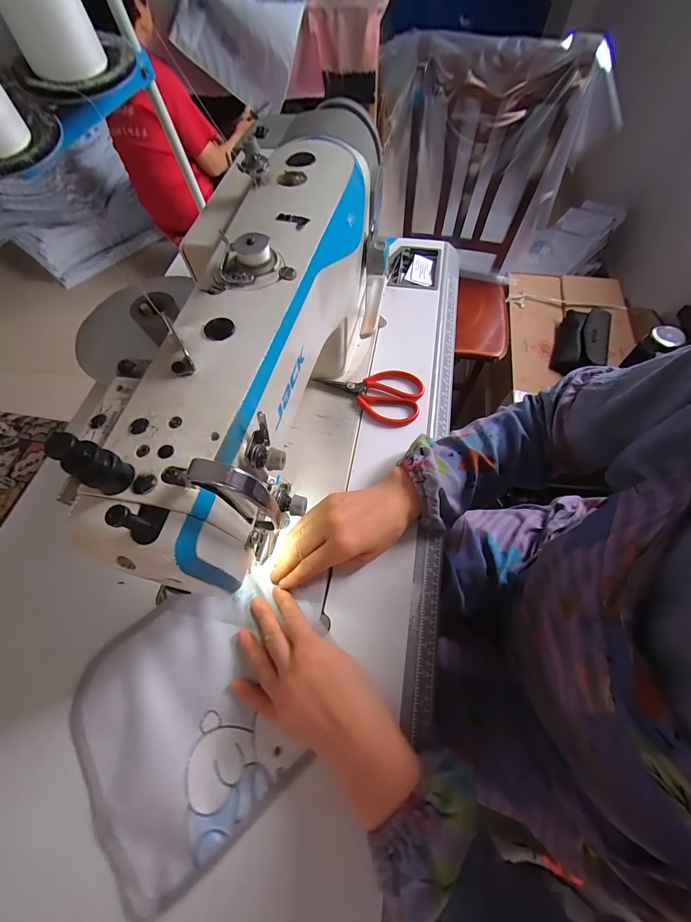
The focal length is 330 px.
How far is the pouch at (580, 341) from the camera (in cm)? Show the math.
Edge pixels: (569, 309), (569, 372)
Real size ≈ 18.5 cm
Apparent size = 372 - 309 = 63 px
Depth = focal length · real size / apparent size = 330 · 18.5 / 63 = 96.9 cm
